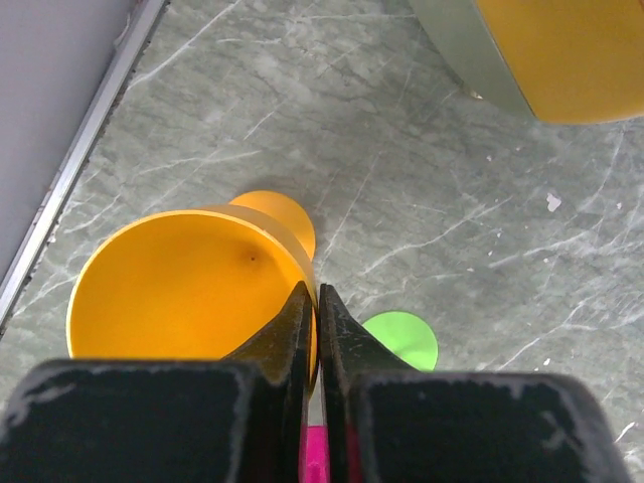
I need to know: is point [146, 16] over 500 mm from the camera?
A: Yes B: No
B
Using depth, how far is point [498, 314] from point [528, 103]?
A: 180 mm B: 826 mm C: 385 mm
A
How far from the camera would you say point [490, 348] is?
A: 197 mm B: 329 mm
B
